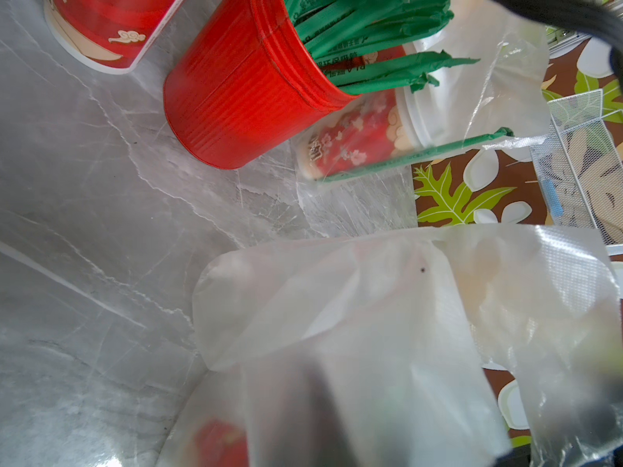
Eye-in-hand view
Pixel (515, 218) lies at roughly 620 mm from the camera.
The depth of pixel (442, 64) is 180 mm.
The picture puts pixel (326, 399) at a depth of 140 mm.
Measured point to point, pixel (118, 385) and pixel (515, 218) are 764 mm apart.
Between pixel (137, 153) and pixel (118, 385), the one more in the foreground is pixel (118, 385).
Seen from the camera, pixel (349, 85) lies at a depth of 202 mm.
